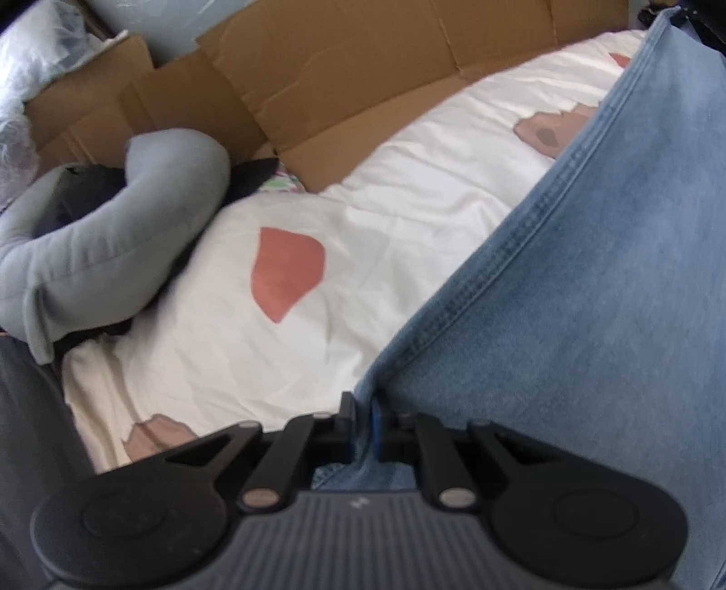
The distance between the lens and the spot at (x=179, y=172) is 0.244 meters.
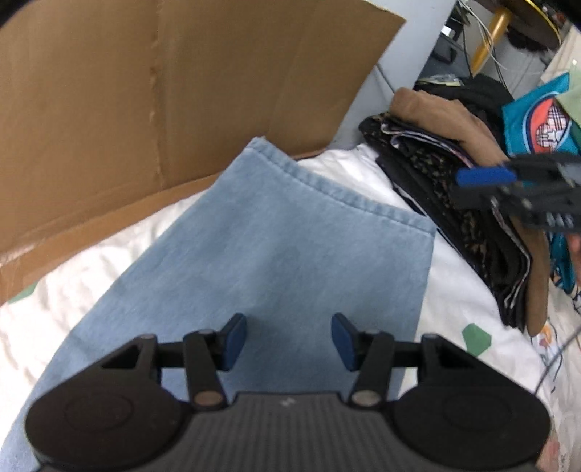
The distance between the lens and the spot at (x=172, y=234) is 0.207 meters.
